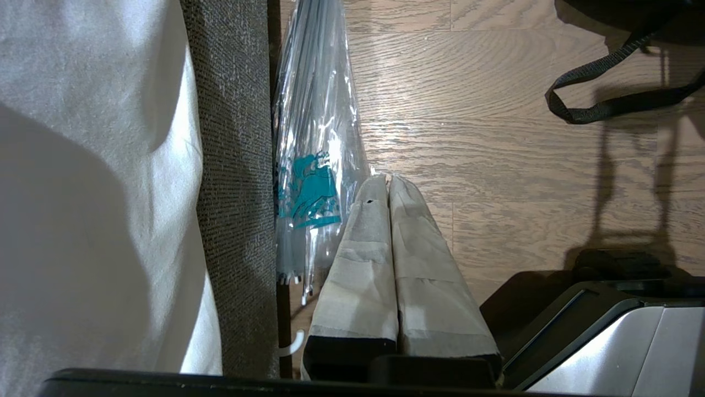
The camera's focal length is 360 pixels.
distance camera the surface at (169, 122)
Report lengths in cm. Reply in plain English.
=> From the lens, the surface at (169, 122) is about 20.9 cm away.
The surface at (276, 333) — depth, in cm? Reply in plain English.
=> Along the camera's viewing axis, the surface at (276, 333) is 44.0 cm out.
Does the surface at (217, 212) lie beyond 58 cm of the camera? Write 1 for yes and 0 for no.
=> 0
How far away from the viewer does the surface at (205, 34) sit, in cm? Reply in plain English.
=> Along the camera's viewing axis, the surface at (205, 34) is 26.0 cm out.
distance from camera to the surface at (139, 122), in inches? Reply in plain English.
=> The surface at (139, 122) has a depth from the camera of 7.3 in.
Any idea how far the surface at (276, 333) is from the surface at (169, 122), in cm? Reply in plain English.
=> The segment joining the surface at (276, 333) and the surface at (169, 122) has a length of 31.0 cm.
